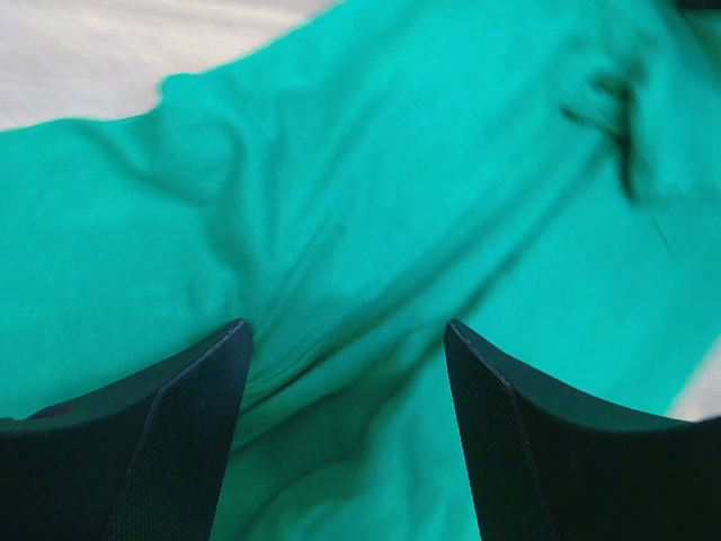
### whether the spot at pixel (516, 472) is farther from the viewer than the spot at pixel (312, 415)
No.

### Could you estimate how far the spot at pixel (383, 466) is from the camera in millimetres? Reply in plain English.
163 millimetres, roughly.

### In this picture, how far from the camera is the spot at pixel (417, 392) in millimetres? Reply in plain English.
I'd say 170 millimetres.

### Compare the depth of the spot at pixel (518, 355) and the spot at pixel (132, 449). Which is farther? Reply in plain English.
The spot at pixel (518, 355) is farther.

